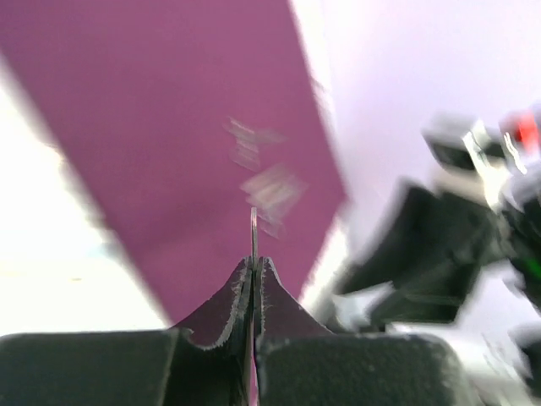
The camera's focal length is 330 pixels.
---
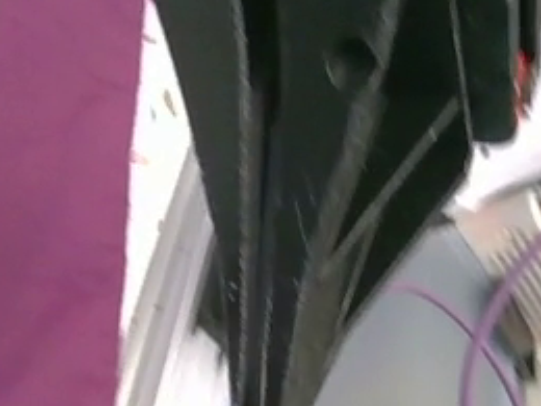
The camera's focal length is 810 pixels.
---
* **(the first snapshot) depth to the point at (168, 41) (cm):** 35.3
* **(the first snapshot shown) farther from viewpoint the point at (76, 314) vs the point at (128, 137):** point at (128, 137)
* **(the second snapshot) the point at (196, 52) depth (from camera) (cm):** 14.8
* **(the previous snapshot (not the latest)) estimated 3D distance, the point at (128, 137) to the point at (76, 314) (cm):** 16.0
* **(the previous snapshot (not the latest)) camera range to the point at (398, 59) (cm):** 76.1
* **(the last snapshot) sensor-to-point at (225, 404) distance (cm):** 52.5
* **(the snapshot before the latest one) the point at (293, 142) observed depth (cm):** 57.7
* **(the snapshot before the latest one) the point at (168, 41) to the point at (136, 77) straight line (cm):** 6.6
